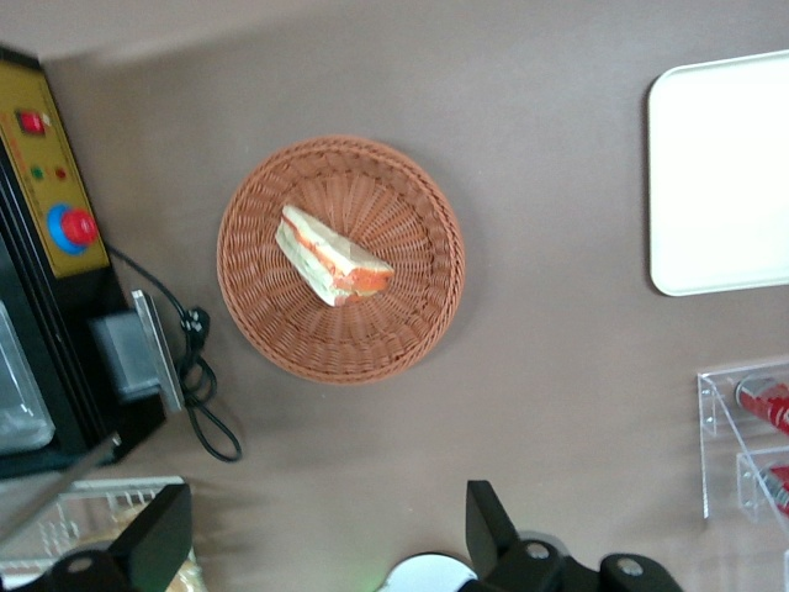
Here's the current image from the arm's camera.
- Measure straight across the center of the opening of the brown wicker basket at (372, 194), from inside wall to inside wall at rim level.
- About 267 mm.
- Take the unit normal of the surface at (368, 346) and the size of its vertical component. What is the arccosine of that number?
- About 37°.
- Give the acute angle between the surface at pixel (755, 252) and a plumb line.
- About 90°.
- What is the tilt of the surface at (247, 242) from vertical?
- About 49°.
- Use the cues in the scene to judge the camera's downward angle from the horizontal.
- About 79°.
